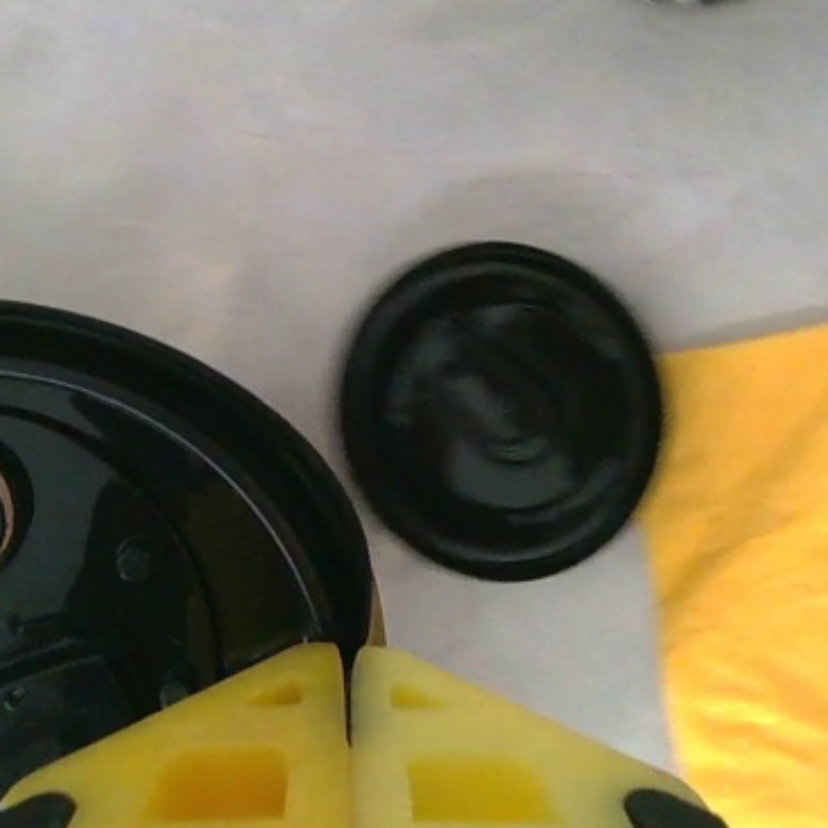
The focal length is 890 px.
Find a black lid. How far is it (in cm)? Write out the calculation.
Position in the image: (503, 417)
Edge pixels: (355, 337), (646, 483)
Size in the image = sqrt((646 - 355)^2 + (483 - 337)^2) = 326 px
Physical size: about 8.5 cm
Depth = focal length * physical size / size in the image = 890 * 8.5 / 326 = 23.2 cm
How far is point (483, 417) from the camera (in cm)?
25.1
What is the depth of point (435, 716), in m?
0.075
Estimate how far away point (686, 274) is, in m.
0.233
